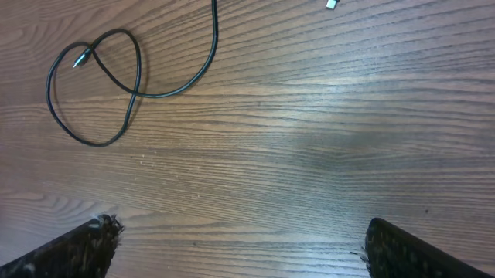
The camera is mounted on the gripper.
Aligning the claw with the small plug located at column 85, row 56 in the end effector's frame takes two hundred thirty millimetres left and twenty-nine millimetres up.
The forward distance from the fingertips along the tool axis to the small plug located at column 85, row 56 is two hundred ninety-seven millimetres.
